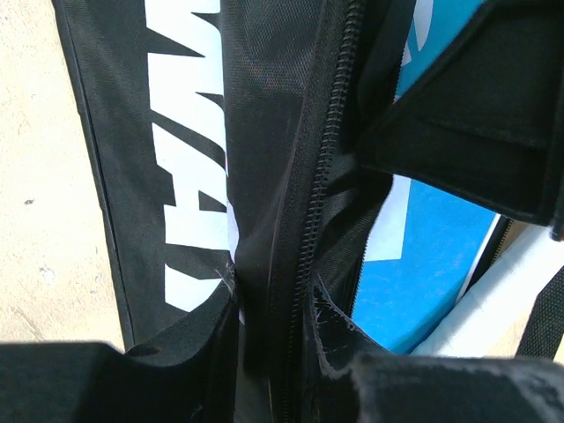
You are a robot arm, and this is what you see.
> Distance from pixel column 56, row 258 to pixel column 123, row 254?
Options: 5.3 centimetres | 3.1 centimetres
3.1 centimetres
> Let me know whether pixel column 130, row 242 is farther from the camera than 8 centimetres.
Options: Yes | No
Yes
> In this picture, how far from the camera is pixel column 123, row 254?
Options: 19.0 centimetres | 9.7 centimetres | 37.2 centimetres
19.0 centimetres
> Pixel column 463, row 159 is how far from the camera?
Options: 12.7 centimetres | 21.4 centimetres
12.7 centimetres
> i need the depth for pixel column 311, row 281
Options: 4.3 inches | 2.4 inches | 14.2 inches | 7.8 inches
4.3 inches
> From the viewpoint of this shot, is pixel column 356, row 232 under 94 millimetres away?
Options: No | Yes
No
